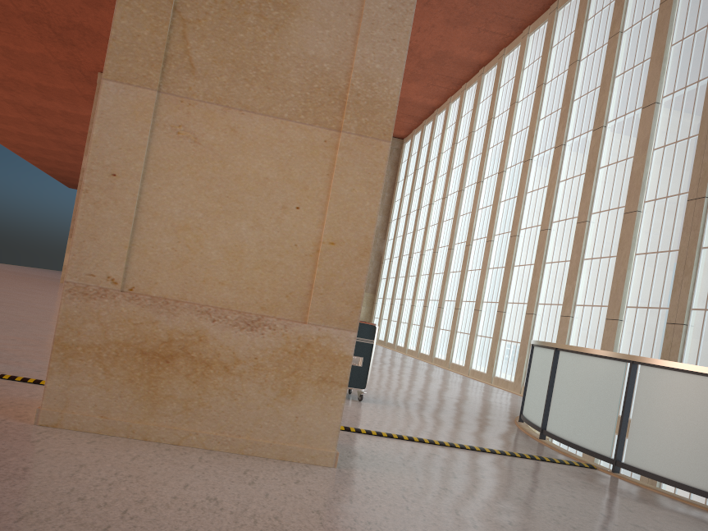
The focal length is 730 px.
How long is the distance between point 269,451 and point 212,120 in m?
3.49

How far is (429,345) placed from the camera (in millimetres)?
43774

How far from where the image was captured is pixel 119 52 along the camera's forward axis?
7.43 meters

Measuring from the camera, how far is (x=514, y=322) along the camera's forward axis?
31.4 metres

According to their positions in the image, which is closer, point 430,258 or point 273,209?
point 273,209

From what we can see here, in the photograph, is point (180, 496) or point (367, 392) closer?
point (180, 496)

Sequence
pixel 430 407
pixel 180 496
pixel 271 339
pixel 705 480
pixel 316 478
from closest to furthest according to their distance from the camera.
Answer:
pixel 180 496
pixel 316 478
pixel 271 339
pixel 705 480
pixel 430 407

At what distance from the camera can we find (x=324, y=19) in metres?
7.82

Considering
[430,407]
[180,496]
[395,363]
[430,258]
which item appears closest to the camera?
[180,496]

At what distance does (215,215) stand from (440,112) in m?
46.4

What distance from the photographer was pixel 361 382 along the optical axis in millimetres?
13925

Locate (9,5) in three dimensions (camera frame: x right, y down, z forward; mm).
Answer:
(-22177, -16707, 47549)

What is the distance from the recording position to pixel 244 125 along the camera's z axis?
25.1ft

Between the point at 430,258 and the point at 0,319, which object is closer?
the point at 0,319

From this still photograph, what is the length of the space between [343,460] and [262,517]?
2755 millimetres

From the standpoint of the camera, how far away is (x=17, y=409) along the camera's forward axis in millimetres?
7723

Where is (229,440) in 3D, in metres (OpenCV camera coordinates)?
(-1.29, 1.81, 7.43)

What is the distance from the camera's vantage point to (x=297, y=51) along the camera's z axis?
7760mm

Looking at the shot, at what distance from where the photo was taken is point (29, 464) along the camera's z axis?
5.71 metres

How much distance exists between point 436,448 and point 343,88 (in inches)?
201

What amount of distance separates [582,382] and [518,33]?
29914 mm

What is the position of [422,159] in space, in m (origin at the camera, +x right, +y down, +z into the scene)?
(5.20, -7.95, 55.19)

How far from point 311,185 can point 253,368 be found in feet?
6.59
